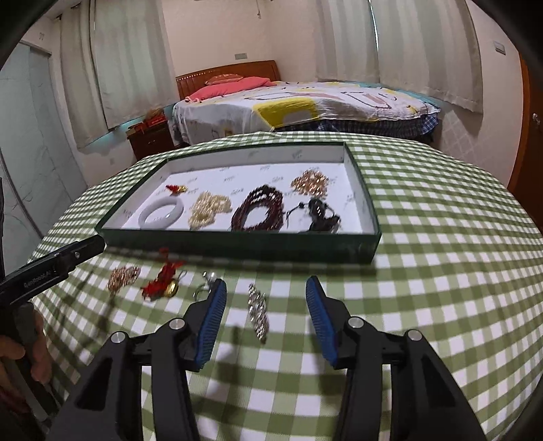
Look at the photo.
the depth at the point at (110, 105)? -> 145.6 cm.
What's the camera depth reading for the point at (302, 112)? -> 56.5 cm.
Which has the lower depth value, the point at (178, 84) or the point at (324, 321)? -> The point at (324, 321).
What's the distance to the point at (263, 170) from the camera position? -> 31.1 cm.
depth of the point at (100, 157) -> 179.3 cm.
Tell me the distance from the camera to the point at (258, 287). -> 16.1 cm.
